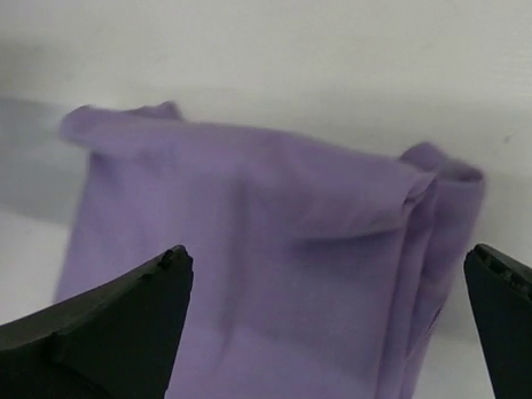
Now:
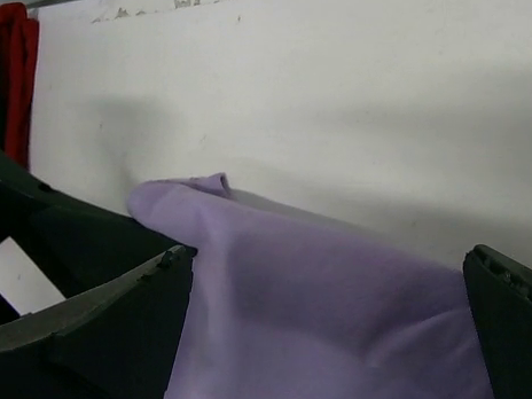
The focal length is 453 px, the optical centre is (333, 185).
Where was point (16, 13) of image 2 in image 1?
out of view
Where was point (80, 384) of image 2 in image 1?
on the gripper
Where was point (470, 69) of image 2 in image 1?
[376, 9]
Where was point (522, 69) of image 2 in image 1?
[407, 10]
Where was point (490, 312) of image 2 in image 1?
on the gripper
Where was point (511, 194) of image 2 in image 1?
[401, 85]
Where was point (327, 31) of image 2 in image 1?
out of view
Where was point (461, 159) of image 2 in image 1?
[370, 66]
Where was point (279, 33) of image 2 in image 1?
out of view
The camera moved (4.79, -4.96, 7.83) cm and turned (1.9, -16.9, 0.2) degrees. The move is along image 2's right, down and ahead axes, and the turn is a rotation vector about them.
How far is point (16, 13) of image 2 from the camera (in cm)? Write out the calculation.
In image 1: out of view, so can't triangulate
Estimated depth ~ 40.0 cm
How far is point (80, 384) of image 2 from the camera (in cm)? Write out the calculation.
In image 1: it moves with the camera, so can't triangulate
Estimated depth ~ 8.2 cm
